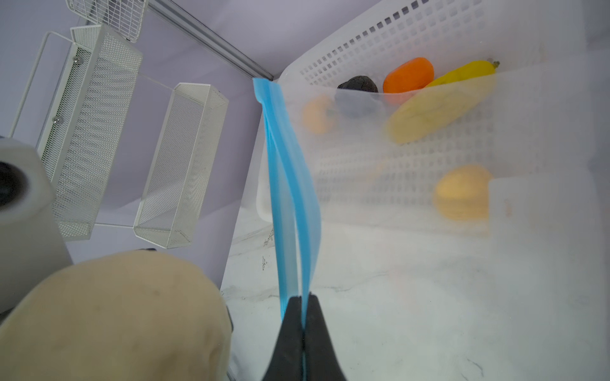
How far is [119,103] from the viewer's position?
382mm

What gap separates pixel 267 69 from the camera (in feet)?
2.209

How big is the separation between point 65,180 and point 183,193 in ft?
0.549

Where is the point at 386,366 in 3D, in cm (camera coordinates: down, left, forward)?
(21.1, -10.6, 26.6)

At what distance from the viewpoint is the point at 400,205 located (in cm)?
29.4

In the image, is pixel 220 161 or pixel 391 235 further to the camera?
pixel 220 161

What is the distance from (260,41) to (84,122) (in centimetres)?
41.7

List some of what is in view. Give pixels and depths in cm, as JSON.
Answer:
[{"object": "black pc", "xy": [358, 83], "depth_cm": 32.2}, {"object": "zipper", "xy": [290, 197], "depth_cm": 8.6}, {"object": "zip-top bag", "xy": [412, 264], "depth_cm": 27.0}]

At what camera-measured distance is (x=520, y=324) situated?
19.6 cm

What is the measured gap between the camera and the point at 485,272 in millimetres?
220

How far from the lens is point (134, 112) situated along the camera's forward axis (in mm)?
489

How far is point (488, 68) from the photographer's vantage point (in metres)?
0.223

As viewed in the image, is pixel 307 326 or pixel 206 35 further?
pixel 206 35

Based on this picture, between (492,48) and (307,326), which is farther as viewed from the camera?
(492,48)

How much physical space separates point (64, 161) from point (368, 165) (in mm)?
461

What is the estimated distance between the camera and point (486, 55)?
26.1cm

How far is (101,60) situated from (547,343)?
635 millimetres

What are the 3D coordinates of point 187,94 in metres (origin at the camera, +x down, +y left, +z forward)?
(-0.205, 0.272, 0.516)
